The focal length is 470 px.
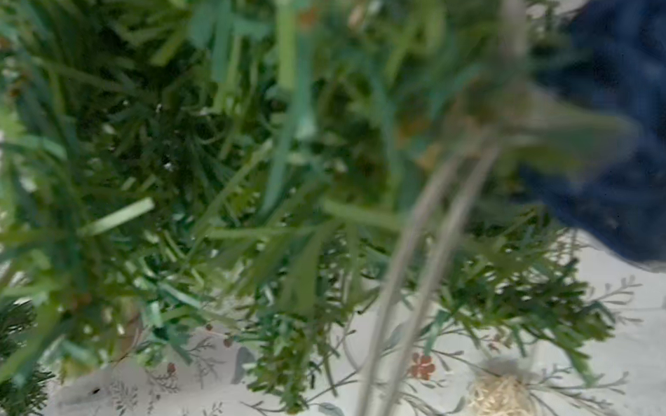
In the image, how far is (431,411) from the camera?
32.1 cm

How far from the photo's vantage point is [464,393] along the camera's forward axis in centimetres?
31.3

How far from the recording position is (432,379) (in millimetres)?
323

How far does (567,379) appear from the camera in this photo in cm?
29.0

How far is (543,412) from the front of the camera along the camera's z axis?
0.964 ft

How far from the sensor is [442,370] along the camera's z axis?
0.321m

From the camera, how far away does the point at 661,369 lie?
27.4cm

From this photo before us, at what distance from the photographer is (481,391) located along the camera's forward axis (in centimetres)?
30.9
